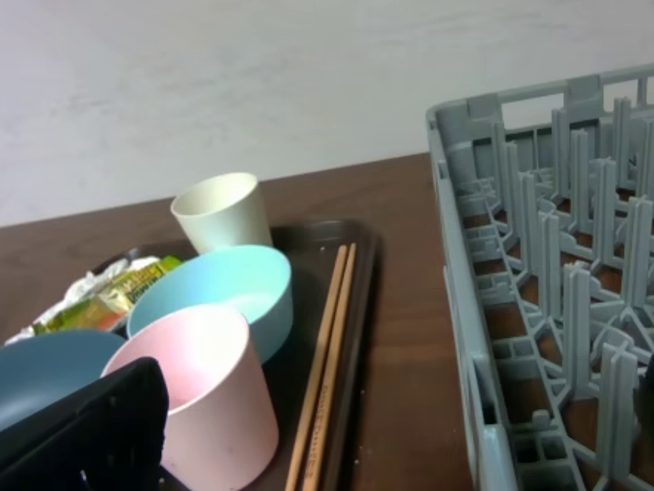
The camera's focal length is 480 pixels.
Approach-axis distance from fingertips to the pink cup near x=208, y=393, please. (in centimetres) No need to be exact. 9 centimetres forward.
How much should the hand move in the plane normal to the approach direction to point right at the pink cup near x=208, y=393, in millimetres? You'd move 84 millimetres left and 88 millimetres down.
